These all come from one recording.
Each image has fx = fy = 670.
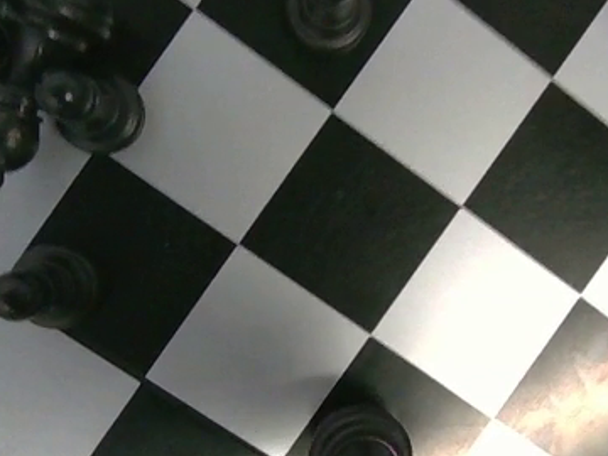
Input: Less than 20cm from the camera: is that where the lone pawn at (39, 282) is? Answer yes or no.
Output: yes
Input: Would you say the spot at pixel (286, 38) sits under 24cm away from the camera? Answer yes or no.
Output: yes
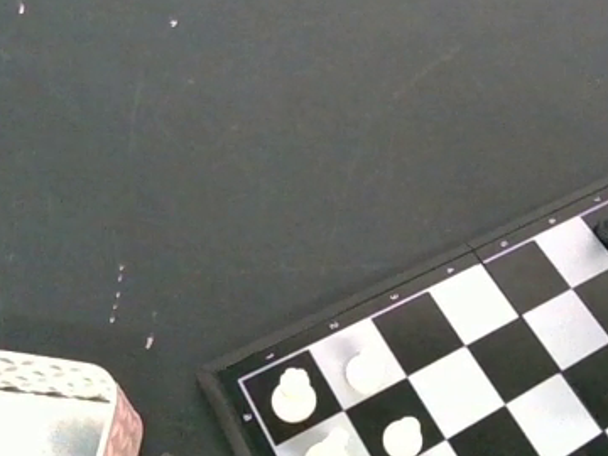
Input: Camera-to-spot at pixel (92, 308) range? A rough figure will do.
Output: around 31cm
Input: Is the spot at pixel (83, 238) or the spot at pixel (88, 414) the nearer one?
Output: the spot at pixel (88, 414)
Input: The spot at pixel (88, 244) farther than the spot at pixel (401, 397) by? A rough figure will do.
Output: around 5cm
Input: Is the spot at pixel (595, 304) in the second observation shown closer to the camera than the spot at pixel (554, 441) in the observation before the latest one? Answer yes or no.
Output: no
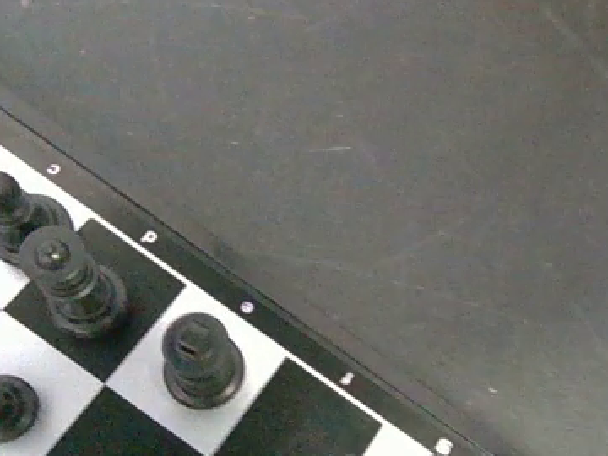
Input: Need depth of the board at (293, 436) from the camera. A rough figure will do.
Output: around 16cm
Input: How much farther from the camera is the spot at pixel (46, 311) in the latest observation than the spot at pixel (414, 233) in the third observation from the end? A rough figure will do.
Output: 4cm
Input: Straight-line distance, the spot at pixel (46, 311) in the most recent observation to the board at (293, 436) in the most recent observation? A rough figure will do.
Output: around 7cm
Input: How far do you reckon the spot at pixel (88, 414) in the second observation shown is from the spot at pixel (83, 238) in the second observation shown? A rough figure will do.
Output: around 9cm
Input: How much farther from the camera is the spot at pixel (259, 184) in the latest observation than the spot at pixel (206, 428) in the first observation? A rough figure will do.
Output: 8cm
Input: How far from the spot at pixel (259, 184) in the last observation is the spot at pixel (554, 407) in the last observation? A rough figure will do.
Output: around 11cm
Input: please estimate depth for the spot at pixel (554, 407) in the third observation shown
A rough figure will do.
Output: around 19cm
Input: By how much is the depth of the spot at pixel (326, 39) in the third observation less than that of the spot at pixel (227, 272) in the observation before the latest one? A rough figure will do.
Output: 10cm
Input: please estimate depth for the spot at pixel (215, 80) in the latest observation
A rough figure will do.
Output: around 22cm
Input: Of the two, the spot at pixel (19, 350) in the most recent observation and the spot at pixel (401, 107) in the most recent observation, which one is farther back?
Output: the spot at pixel (401, 107) in the most recent observation
